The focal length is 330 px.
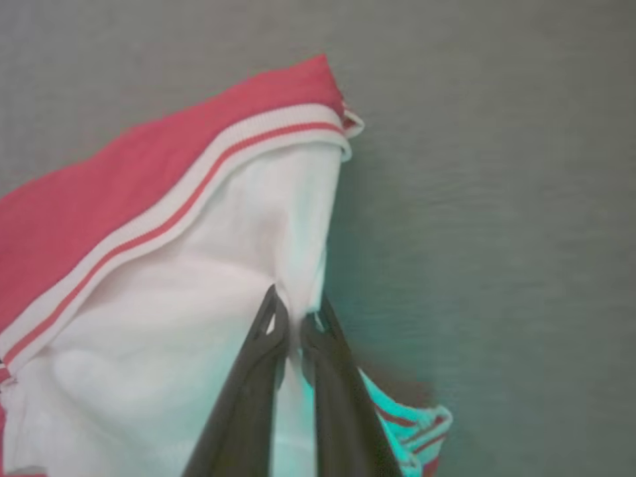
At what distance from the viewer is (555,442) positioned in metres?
0.131

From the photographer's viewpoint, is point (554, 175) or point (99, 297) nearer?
point (99, 297)

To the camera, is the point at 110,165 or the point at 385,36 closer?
the point at 110,165

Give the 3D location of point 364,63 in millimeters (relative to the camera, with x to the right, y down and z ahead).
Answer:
(22, -82, 163)

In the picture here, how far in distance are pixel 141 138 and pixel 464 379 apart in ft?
0.562

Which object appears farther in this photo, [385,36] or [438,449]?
[385,36]

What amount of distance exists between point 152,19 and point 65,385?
18.7 cm

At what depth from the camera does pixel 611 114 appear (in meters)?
0.155

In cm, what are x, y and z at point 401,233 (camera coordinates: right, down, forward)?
(3.6, -0.2, 14.5)

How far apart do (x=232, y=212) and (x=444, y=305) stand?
0.094m

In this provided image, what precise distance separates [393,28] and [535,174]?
0.312 feet

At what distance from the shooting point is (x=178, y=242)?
12.2 cm

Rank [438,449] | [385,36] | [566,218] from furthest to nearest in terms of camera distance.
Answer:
1. [385,36]
2. [566,218]
3. [438,449]

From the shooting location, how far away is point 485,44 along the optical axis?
0.537 ft

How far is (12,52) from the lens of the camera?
0.180m

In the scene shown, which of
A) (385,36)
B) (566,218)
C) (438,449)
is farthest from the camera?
(385,36)

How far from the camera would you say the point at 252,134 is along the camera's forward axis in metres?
0.117

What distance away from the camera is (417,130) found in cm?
15.5

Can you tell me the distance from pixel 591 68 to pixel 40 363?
0.272 meters

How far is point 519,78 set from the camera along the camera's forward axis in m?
0.159

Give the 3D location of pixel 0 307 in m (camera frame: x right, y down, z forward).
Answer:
(-0.139, 0.030, 0.126)

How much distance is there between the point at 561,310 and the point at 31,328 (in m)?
0.217

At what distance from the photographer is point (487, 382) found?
13.4 cm
